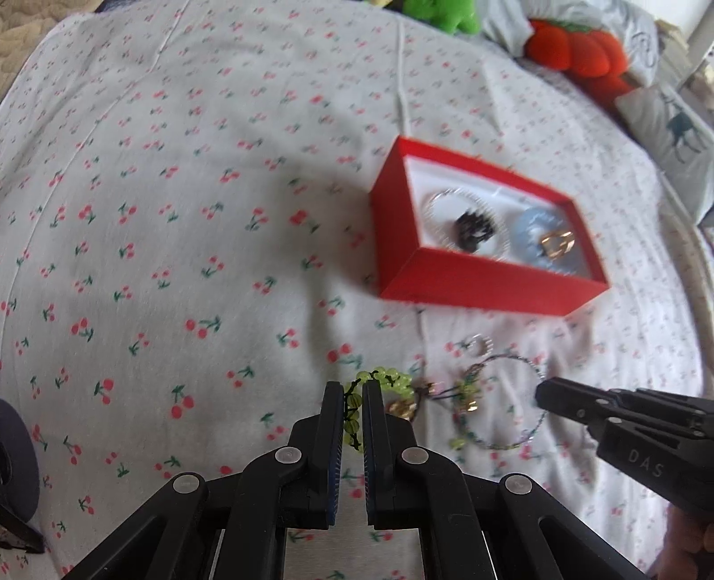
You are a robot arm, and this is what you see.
What's the camera depth reading for the spot at pixel [392, 345] in centimeters? 19.3 cm
Camera-to-spot at pixel [169, 226] range in centimeters? 18.1 cm
What depth does the camera see the spot at pixel [448, 168] at in centimeters? 22.0 cm
between the spot at pixel [346, 482] and the spot at pixel [230, 235] which is further from camera The spot at pixel [230, 235]
What's the camera's distance to the spot at pixel [340, 377] in centimeters? 17.6 cm
How far does the camera sit from the spot at pixel [385, 236] in centimeters? 20.4 cm
What distance separates the spot at pixel [448, 168] from the spot at pixel [340, 377] in centimeters? 16.3 cm
Measure how far the spot at pixel [385, 236] and the spot at pixel [346, 482] are from each other. Measure in centimeters. 14.6 cm
